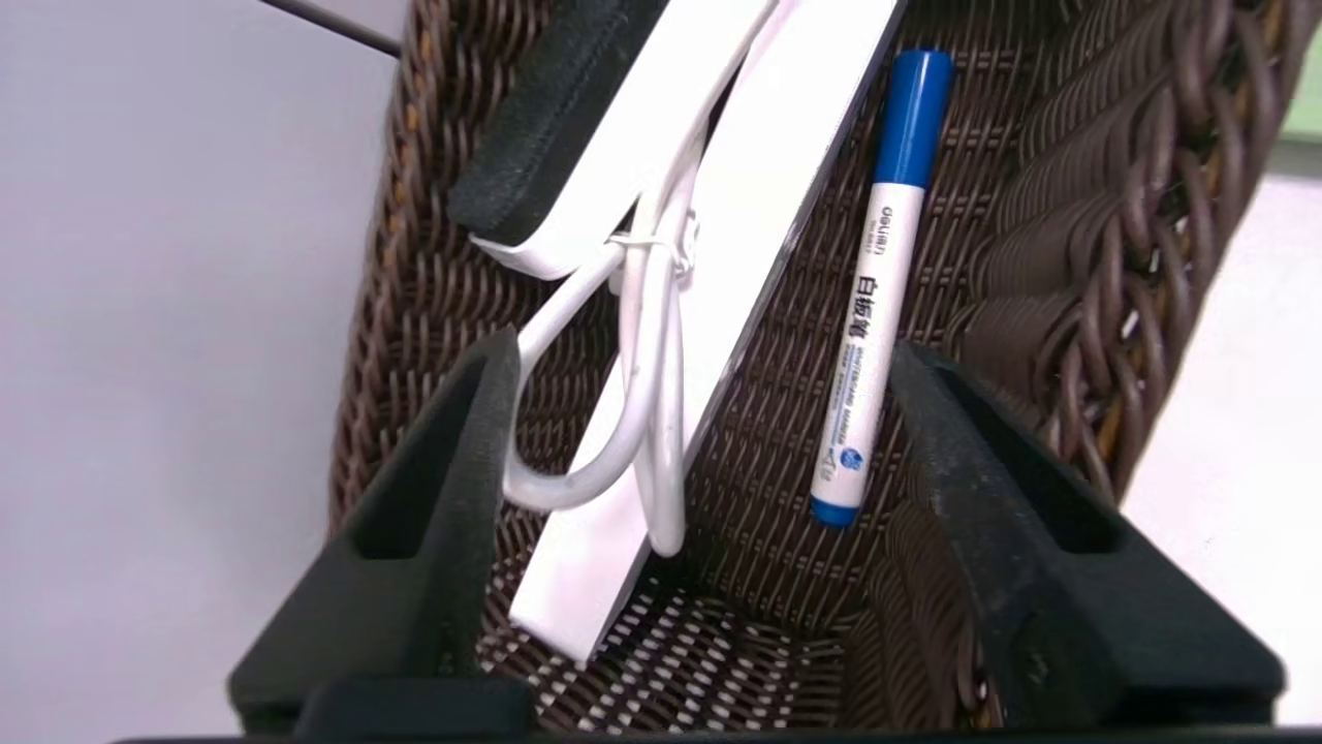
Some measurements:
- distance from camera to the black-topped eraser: 17.2 cm.
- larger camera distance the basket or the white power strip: The white power strip.
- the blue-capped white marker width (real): 1.6 cm.
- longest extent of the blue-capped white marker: 15.4 cm.
